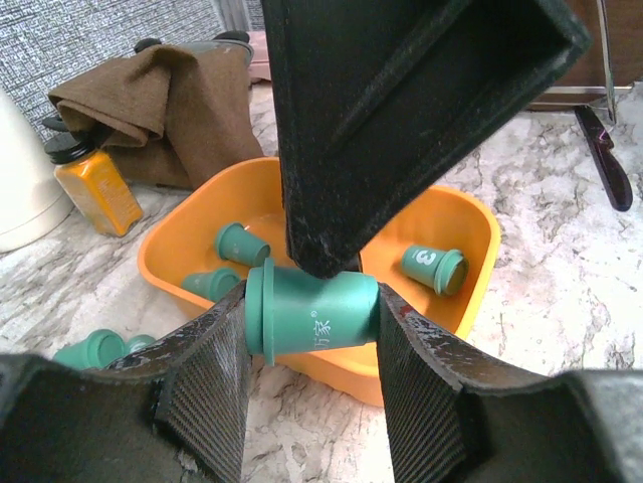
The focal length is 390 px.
How much depth separates point (x=156, y=355) from point (x=577, y=223)?
A: 47.2 cm B: 13.9 cm C: 25.6 cm D: 86.9 cm
Answer:
C
What's the camera's distance to point (x=456, y=400)?
A: 3.6 cm B: 9.1 cm C: 2.3 cm D: 5.7 cm
Answer:
D
Point (x=437, y=54) and point (x=193, y=200): which one is nearer to the camera?
A: point (x=193, y=200) B: point (x=437, y=54)
Answer:
B
Would you say point (x=369, y=287) or point (x=640, y=225) is farther from the camera?
A: point (x=369, y=287) B: point (x=640, y=225)
Answer:
B
how far point (x=640, y=225) from point (x=156, y=355)
A: 18.3 cm B: 173.3 cm C: 38.7 cm D: 81.9 cm
Answer:
C
Point (x=369, y=287) is how far from point (x=437, y=54)?
A: 7.4 cm B: 13.4 cm
Answer:
A
Taking depth into account, what's the distance between point (x=577, y=223) and point (x=193, y=200)?
A: 33.0 cm B: 8.0 cm C: 16.3 cm
Answer:
A
